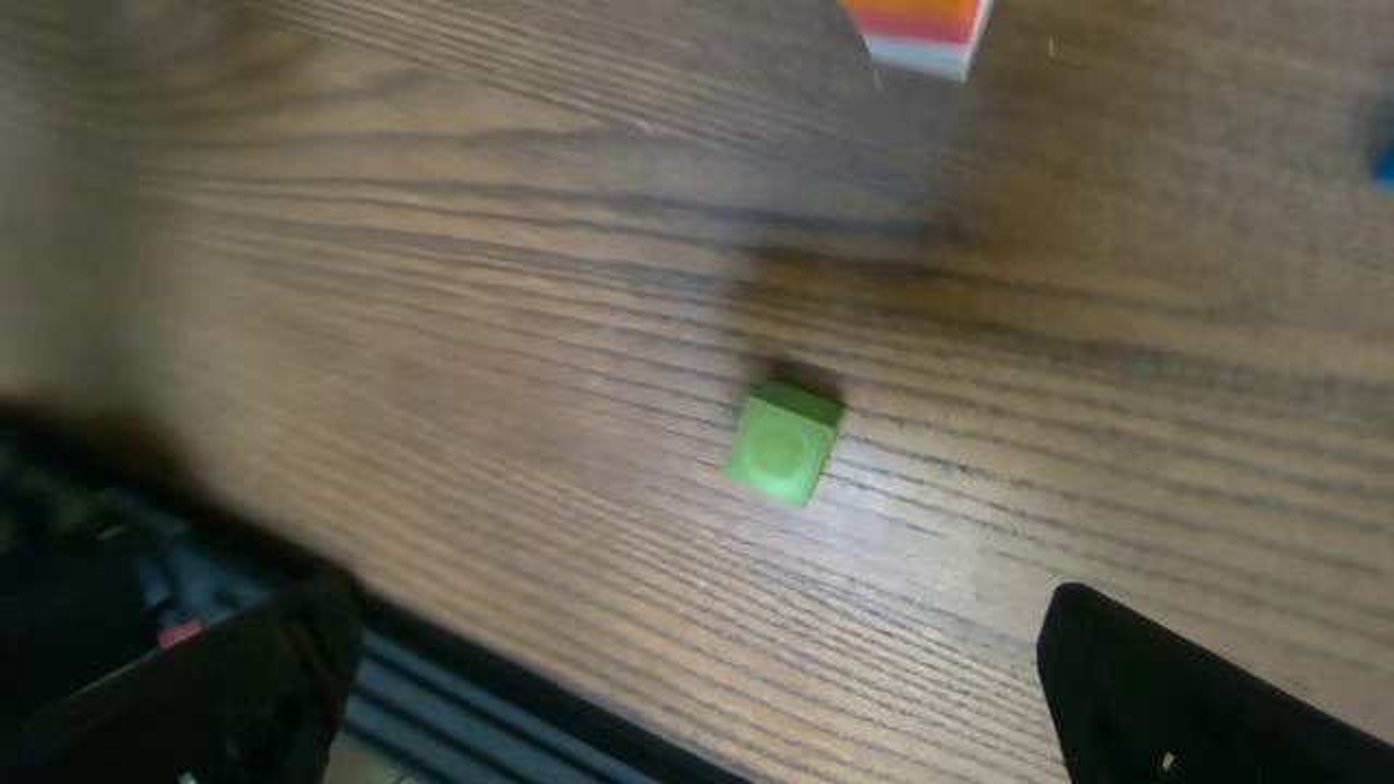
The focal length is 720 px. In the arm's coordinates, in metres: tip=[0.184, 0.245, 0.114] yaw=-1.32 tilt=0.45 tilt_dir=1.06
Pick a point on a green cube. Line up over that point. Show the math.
Green cube: pixel (783, 445)
Spot straight below the gripper: (825, 447)
Error right in the picture ≈ -0.011 m
Error up in the picture ≈ 0.000 m
Picture right, in the arm's axes = (cos(yaw), sin(yaw)) = (cos(-1.32), sin(-1.32)) = (0.248, -0.969)
Picture up, in the arm's axes = (-sin(yaw), cos(yaw)) = (0.969, 0.248)
Move = error right × picture right + error up × picture up = -0.011 × (0.248, -0.969) + 0.000 × (0.969, 0.248) = (-0.003, 0.011) m
Target = tip + move = (0.184, 0.245) + (-0.003, 0.011) = (0.181, 0.256) m
Length of the move = √((-0.003)² + 0.011²) = 0.011 m
Lined up already (within 0.02 m)? 0.011 < 0.02, so yes
